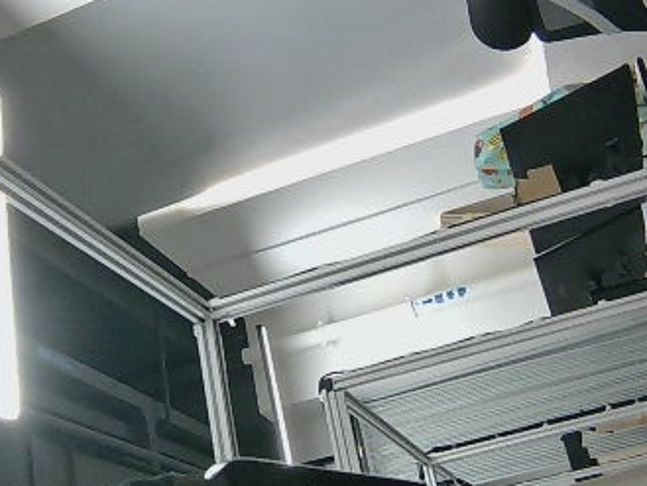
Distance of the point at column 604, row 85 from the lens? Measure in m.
2.109 m, roughly.
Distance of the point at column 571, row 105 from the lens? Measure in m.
2.126 m, roughly.
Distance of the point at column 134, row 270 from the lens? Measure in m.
1.261 m, roughly.
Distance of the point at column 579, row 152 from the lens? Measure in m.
2.194 m, roughly.
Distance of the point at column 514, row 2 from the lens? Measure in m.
3.015 m, roughly.
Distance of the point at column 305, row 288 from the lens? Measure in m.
1.466 m, roughly.
